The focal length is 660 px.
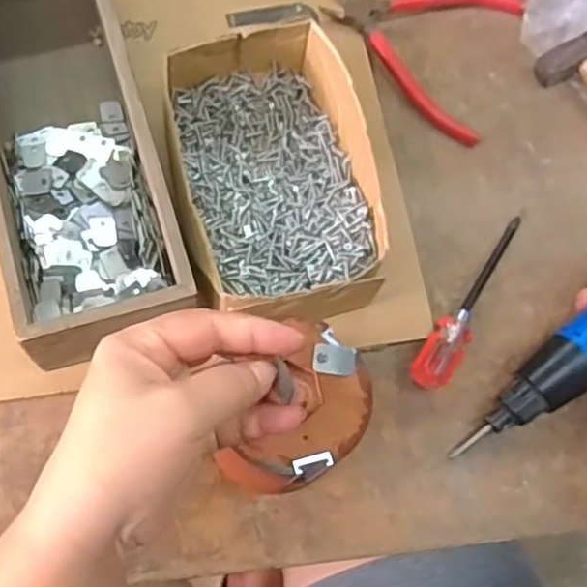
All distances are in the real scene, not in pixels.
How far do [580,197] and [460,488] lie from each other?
218 millimetres

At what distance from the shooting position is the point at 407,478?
1.337ft

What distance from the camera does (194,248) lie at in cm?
38.0

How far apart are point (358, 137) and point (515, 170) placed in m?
0.137

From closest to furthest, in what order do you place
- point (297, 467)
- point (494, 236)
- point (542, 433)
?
point (297, 467) < point (542, 433) < point (494, 236)

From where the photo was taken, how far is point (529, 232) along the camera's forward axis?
0.479 metres

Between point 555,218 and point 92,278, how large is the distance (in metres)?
0.311

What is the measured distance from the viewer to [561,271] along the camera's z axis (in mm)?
475

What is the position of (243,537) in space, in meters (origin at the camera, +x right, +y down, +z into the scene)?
(-0.031, 0.149, 0.382)

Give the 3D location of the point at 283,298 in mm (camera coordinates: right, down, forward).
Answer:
(-8, 6, 373)

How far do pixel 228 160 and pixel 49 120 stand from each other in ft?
0.404

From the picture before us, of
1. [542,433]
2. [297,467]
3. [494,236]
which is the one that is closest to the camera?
[297,467]

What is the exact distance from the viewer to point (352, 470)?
406 mm

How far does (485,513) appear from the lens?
40.6 cm

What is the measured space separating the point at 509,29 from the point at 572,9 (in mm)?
44

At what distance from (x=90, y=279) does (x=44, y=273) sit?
28 mm

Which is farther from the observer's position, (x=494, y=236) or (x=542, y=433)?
(x=494, y=236)

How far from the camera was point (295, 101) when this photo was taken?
47.1 cm

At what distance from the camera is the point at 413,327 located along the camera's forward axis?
0.437 meters

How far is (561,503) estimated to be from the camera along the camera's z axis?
0.413 meters

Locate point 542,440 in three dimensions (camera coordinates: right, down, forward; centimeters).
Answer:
(15.1, 9.5, 42.8)

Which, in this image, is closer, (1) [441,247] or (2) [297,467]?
(2) [297,467]
